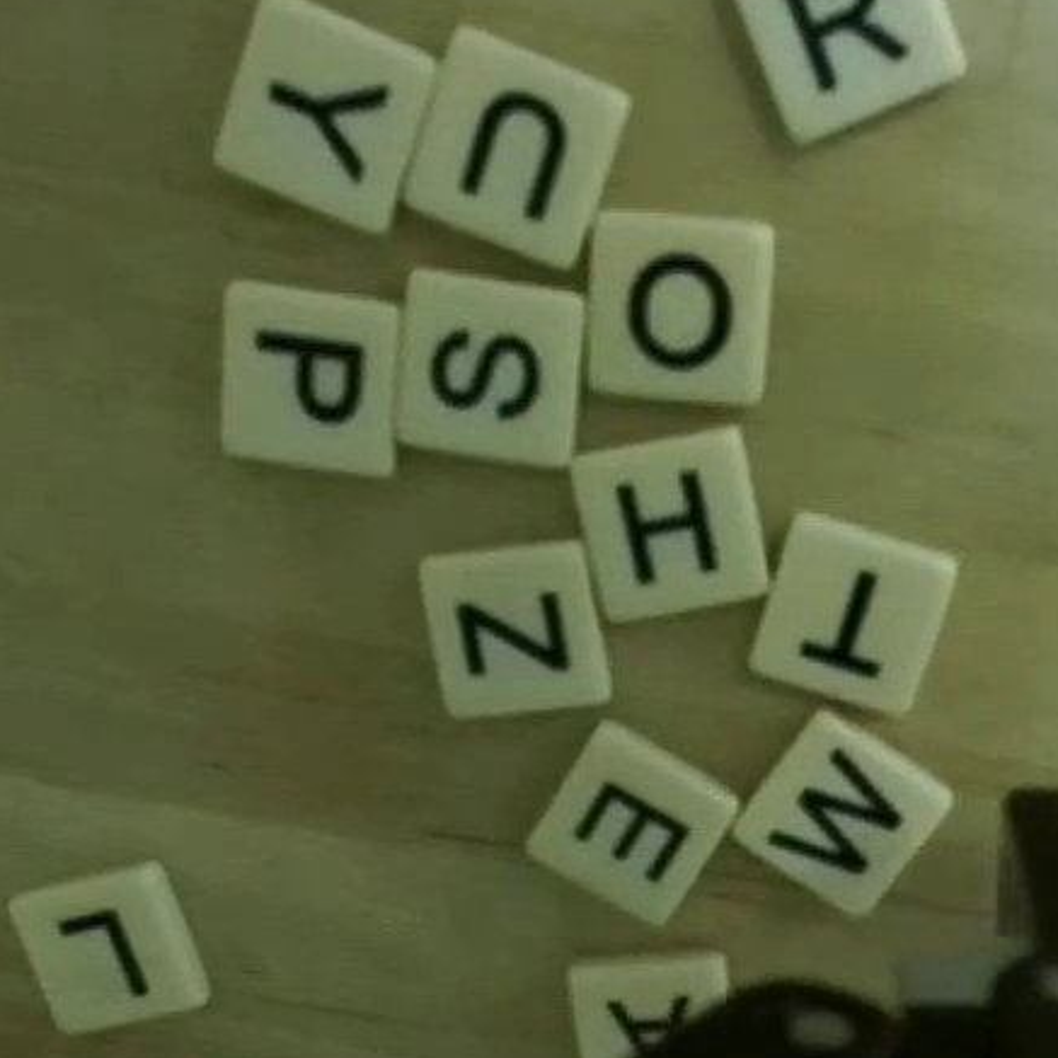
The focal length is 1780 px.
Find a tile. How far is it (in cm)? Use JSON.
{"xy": [330, 90], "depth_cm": 17.9}
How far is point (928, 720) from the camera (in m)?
0.201
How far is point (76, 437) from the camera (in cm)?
19.5
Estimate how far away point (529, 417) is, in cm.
18.8
